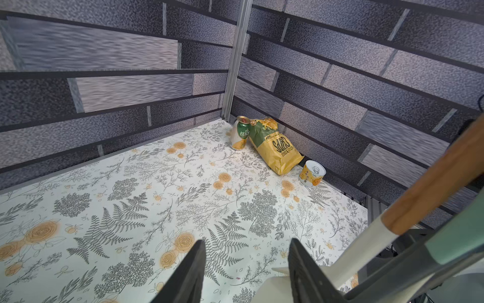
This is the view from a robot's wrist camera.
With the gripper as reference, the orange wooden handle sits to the right.
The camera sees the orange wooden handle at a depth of 100 mm.
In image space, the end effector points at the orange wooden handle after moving up.
